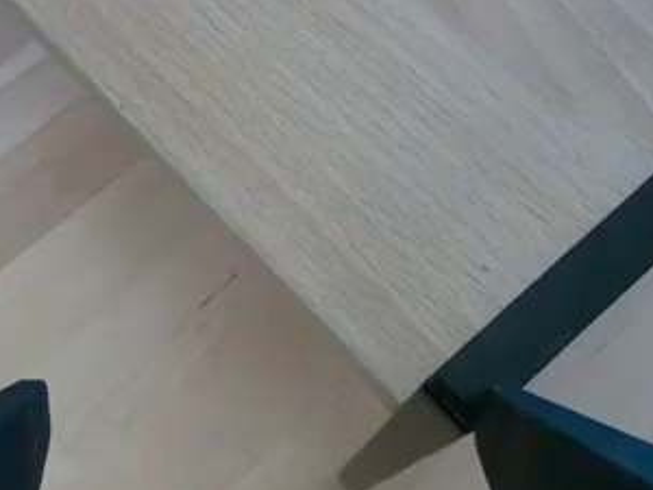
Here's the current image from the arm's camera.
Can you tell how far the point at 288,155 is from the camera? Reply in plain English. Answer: Maybe 0.170 m.
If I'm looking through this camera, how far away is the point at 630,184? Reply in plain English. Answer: Somewhere near 0.174 m.
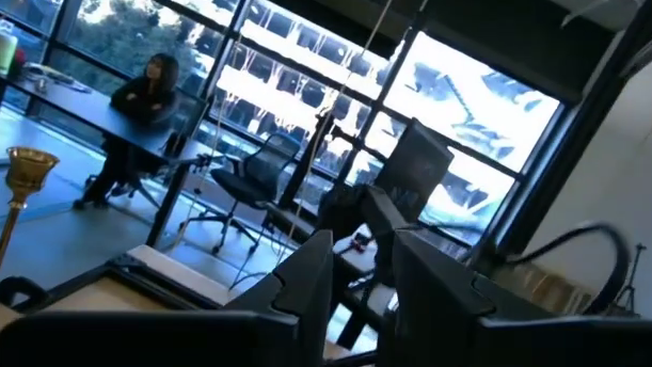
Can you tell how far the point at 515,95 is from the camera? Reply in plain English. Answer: Maybe 3.216 m.
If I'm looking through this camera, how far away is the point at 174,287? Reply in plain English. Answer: Somewhere near 0.805 m.
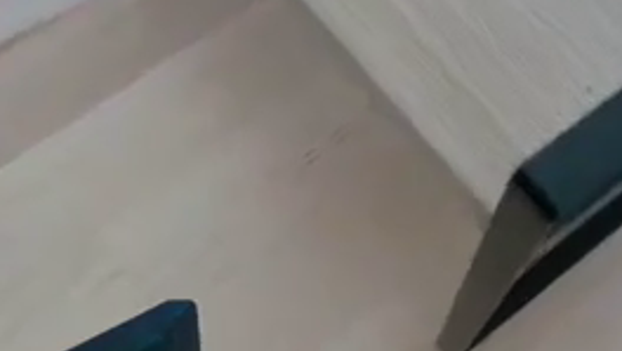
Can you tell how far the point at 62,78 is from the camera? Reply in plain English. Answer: Maybe 0.338 m.
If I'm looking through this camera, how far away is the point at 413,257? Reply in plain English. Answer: Somewhere near 0.300 m.
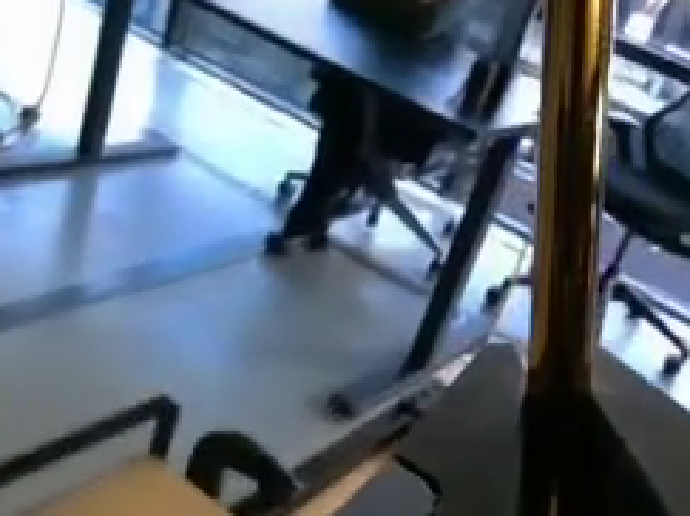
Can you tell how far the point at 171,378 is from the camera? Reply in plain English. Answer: Maybe 2.215 m.
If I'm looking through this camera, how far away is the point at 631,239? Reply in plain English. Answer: Somewhere near 3.031 m.
